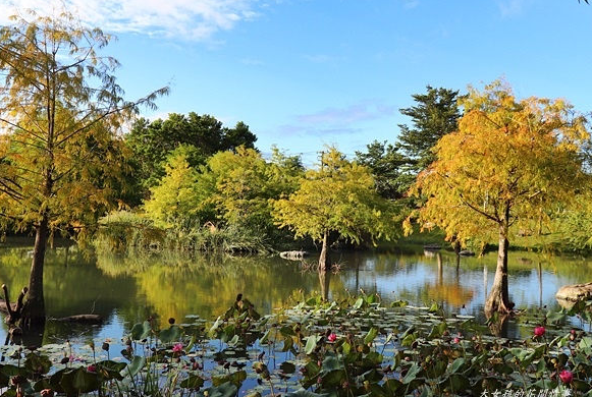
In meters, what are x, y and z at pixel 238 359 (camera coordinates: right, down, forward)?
(-0.50, 1.41, 5.03)

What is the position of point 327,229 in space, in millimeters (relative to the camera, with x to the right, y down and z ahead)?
(889, 863, 15892)

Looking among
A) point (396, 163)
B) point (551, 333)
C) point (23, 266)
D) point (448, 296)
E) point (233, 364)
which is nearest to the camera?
point (233, 364)

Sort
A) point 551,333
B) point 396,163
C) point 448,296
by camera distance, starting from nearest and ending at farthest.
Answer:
1. point 551,333
2. point 448,296
3. point 396,163

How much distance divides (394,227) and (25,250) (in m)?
11.5

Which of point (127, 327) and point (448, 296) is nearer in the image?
point (127, 327)

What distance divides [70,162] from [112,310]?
2.37m

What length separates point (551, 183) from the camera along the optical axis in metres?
8.15

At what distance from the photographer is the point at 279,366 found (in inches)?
182

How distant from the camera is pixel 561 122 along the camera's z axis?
8.37 metres

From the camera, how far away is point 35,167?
24.7 ft

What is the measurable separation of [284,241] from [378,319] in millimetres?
13773

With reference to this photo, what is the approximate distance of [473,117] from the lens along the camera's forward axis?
862cm

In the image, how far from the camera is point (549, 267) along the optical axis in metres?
16.6

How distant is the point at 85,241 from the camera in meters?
8.07

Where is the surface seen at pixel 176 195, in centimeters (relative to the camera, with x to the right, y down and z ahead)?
(-458, -11, 2183)

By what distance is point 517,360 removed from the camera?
14.4 ft

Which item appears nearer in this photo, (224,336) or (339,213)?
(224,336)

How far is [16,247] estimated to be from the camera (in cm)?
1892

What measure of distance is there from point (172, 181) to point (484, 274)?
12.7 meters

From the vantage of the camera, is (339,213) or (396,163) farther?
(396,163)

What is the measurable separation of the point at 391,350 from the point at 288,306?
3363 mm

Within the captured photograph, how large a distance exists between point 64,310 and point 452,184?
20.0 feet
